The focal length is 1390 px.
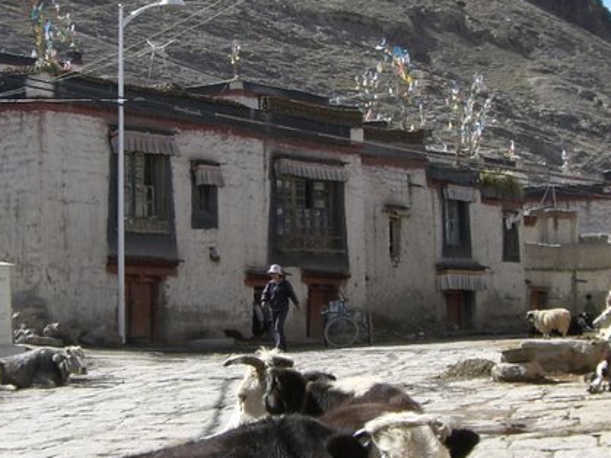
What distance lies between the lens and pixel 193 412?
14.1m

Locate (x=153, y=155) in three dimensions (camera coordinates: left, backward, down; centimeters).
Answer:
(361, -3301, -175)

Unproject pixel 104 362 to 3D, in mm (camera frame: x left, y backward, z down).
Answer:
(3655, -25311, 2417)

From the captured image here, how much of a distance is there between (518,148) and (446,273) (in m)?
36.5

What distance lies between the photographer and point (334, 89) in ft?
245

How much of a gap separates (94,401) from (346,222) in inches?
881

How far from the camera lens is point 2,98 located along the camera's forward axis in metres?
30.6

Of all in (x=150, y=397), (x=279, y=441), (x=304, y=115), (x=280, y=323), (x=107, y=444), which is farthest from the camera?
(x=304, y=115)

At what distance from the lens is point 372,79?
67780mm

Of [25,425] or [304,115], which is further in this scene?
[304,115]

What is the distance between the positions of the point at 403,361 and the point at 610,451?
42.8ft

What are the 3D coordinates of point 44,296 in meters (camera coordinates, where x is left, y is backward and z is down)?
(5.70, -30.33, 1.48)

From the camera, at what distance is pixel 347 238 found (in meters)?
38.3

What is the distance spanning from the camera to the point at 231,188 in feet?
114

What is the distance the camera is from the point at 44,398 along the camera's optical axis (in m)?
17.4

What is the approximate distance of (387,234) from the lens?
40.8m

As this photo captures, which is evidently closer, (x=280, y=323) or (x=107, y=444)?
(x=107, y=444)

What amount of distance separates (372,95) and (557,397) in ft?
187

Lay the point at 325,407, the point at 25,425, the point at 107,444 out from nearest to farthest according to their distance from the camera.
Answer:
the point at 325,407
the point at 107,444
the point at 25,425

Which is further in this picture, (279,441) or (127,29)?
(127,29)

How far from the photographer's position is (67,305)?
1204 inches

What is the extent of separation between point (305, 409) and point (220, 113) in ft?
89.5

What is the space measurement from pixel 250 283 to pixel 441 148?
32399mm
